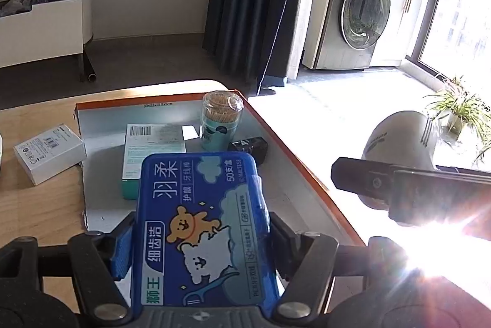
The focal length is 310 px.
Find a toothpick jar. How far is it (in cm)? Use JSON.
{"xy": [220, 117], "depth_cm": 35.9}
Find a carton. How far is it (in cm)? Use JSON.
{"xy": [155, 141], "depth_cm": 34.5}
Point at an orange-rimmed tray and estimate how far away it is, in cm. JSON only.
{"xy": [299, 190], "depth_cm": 32.3}
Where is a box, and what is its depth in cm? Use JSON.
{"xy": [49, 151], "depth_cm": 32.5}
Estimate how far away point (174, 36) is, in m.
1.715
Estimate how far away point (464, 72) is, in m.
1.782
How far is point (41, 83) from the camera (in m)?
1.274
